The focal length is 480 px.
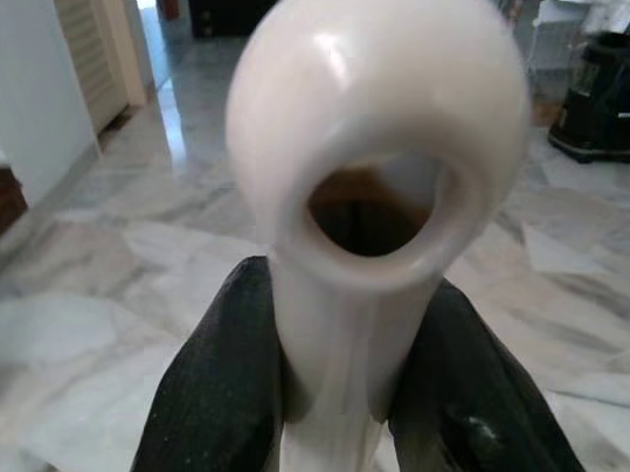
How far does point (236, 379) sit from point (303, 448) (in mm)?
36

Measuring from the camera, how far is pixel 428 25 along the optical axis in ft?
0.184

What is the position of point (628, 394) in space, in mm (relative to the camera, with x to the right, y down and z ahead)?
(624, 317, 964)

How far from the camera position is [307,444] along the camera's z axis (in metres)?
0.086

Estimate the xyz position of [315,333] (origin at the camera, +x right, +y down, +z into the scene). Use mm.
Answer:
(0, 13, 62)

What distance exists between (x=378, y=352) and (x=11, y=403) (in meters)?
1.163

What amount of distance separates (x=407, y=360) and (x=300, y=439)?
0.094ft

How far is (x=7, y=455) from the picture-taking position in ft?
2.886

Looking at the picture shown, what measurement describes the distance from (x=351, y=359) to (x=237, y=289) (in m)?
0.022

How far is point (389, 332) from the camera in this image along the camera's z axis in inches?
2.46

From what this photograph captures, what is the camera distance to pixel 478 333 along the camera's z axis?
0.230ft

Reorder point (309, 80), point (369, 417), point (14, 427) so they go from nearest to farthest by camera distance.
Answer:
point (309, 80) → point (369, 417) → point (14, 427)

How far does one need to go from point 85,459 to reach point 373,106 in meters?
1.026

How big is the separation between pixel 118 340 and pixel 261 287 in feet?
3.801

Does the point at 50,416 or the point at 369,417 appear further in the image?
the point at 50,416

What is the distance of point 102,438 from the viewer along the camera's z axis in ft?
2.966

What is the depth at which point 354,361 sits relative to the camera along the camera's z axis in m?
0.065

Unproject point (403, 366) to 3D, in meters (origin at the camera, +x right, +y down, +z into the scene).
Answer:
(0.013, 0.020, 0.071)

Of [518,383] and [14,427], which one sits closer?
[518,383]

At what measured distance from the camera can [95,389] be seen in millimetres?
994

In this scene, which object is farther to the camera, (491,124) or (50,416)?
(50,416)

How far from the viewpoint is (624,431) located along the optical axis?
906mm

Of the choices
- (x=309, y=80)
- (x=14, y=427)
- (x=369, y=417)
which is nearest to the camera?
(x=309, y=80)
